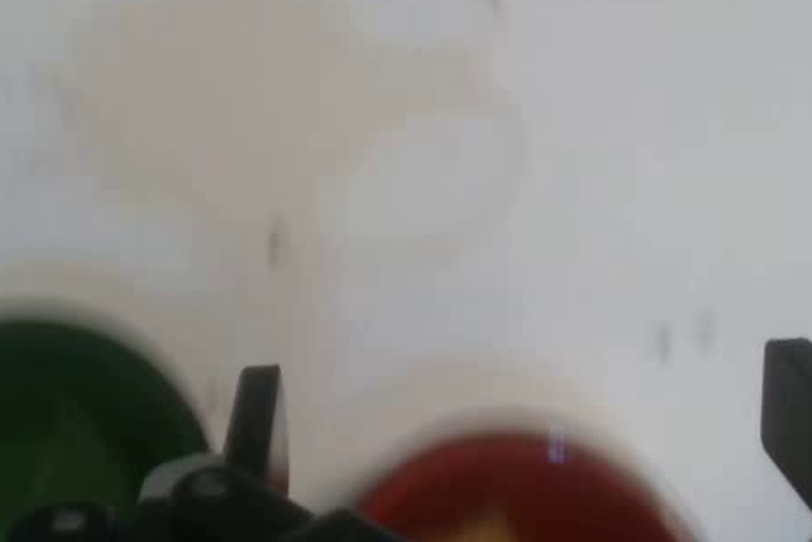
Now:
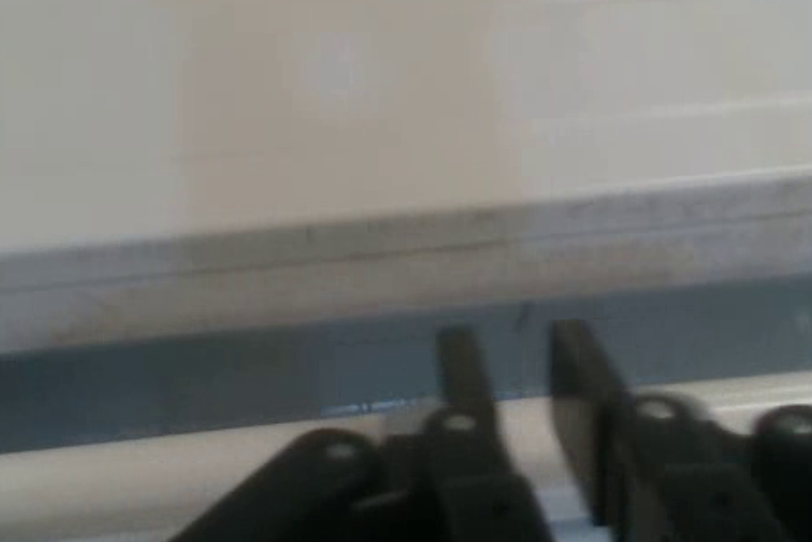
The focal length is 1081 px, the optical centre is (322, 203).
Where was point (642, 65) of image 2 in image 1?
out of view
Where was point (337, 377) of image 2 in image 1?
out of view
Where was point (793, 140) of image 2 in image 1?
out of view
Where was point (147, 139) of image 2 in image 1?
out of view
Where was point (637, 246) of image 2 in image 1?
out of view
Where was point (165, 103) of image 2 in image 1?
out of view
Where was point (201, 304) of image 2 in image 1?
out of view
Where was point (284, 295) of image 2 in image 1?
out of view
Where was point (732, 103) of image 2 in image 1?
out of view
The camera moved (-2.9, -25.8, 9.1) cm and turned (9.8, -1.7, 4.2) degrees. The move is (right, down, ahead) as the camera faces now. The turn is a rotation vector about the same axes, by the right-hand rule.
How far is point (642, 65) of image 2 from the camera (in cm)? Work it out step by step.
Same point in image 1: out of view, so can't triangulate
Depth by eye ≈ 25.5 cm
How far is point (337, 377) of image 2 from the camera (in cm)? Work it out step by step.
Same point in image 1: out of view, so can't triangulate
Depth by eye ≈ 50.3 cm
